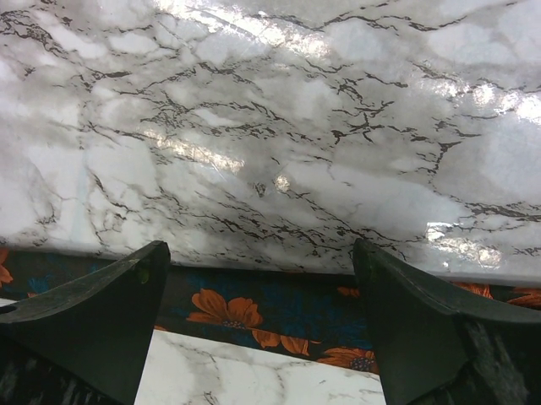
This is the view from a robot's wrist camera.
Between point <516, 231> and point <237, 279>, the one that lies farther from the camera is point <237, 279>.
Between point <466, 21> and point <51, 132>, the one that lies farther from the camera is point <51, 132>.
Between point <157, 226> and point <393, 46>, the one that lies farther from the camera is point <157, 226>.
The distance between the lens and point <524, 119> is 12 cm.
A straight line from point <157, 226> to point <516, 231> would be 17 cm long.
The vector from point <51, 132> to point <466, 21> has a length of 20 cm.
